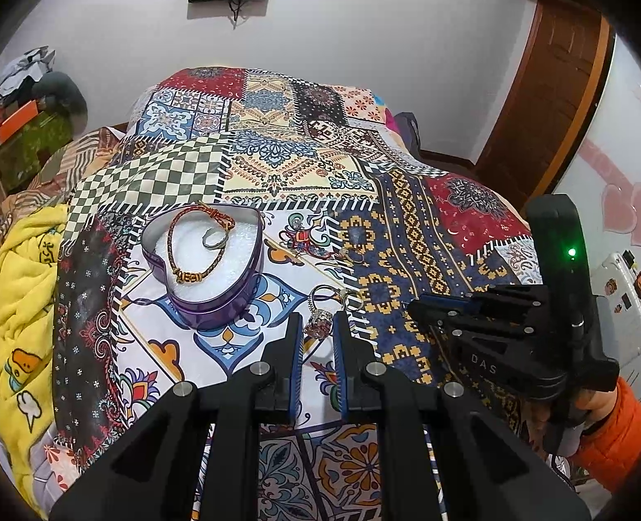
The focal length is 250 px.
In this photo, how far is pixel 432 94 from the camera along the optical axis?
53.68 inches

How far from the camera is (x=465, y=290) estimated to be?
23.3 cm

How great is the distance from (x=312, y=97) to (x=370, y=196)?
51.1 centimetres

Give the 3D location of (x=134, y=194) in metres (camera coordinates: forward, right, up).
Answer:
(0.200, -0.190, 0.066)

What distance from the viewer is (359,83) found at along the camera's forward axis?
125.5 cm

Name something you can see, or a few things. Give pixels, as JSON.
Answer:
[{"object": "stone ring", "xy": [319, 320]}]

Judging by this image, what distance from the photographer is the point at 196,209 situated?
0.183 meters

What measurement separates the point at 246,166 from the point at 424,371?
0.270 meters

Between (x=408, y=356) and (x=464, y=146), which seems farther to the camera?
(x=464, y=146)

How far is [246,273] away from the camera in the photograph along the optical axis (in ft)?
0.525

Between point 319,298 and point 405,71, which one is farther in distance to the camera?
point 405,71

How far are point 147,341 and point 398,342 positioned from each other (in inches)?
7.41

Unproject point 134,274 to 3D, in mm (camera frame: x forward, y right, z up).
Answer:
(170, -156, -12)

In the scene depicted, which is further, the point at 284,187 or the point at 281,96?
the point at 281,96

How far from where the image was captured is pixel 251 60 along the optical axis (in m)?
1.004

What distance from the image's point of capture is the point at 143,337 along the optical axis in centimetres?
14.3

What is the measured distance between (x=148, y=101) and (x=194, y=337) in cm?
59.8

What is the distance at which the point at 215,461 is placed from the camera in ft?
0.135
